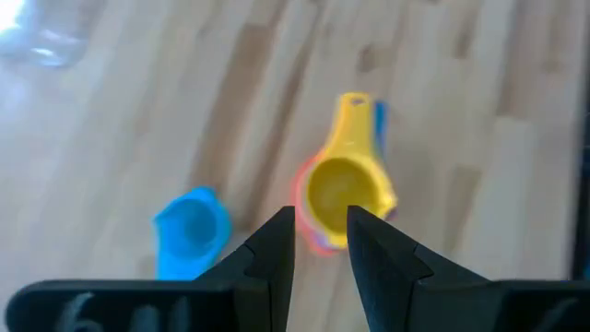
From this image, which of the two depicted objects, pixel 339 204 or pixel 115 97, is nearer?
pixel 339 204

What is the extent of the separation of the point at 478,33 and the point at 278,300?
412 mm

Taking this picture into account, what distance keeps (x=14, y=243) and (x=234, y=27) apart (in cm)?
32.1

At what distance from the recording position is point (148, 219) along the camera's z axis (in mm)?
302

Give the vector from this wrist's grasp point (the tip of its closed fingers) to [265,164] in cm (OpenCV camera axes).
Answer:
(-4.4, -2.3, 20.7)

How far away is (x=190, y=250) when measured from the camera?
285 mm

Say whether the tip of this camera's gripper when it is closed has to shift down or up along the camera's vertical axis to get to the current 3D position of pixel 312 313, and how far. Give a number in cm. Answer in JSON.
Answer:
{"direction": "down", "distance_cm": 12.1}

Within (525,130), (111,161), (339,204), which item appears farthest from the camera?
(525,130)

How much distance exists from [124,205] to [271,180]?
15.2cm

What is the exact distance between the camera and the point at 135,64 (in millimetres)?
334

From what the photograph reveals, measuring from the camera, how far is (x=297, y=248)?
0.986 feet

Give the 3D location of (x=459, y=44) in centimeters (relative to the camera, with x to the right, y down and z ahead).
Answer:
(19.3, -14.7, 35.2)

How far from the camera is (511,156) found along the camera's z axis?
32.6 centimetres

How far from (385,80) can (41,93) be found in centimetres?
38.3

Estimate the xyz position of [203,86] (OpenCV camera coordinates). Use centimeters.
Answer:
(-10.4, -9.1, 33.1)

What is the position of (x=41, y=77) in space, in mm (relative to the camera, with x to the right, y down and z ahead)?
(-283, -100, 327)

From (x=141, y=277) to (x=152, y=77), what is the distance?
21.3cm

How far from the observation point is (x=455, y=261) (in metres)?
0.30

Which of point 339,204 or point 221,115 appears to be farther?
point 221,115

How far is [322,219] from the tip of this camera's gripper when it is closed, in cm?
13.9

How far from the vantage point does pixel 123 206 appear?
0.30 m

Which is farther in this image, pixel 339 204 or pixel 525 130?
pixel 525 130

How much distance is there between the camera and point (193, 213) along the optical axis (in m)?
0.29

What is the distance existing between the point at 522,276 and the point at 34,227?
49.6cm

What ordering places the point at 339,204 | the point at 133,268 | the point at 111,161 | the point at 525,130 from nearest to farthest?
1. the point at 339,204
2. the point at 133,268
3. the point at 111,161
4. the point at 525,130

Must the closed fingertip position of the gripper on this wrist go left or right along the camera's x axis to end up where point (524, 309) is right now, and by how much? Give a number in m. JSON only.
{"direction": "right", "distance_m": 0.018}

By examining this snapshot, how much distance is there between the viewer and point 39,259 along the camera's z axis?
0.954 ft
